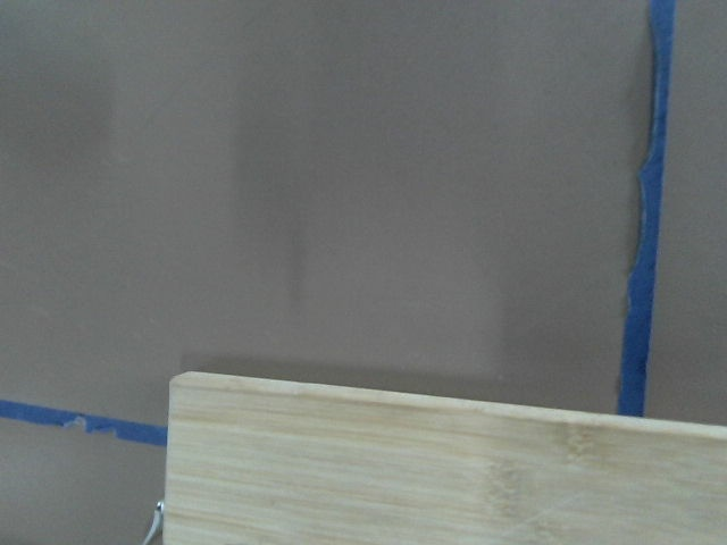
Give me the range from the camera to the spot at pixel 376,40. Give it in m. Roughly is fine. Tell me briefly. The spot at pixel 376,40 is at a depth of 0.25 m.
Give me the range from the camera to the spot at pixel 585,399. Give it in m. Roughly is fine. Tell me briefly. The spot at pixel 585,399 is at a depth of 0.23 m.
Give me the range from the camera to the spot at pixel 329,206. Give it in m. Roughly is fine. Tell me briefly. The spot at pixel 329,206 is at a depth of 0.25 m.
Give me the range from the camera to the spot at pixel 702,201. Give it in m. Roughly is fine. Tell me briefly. The spot at pixel 702,201 is at a depth of 0.21 m.
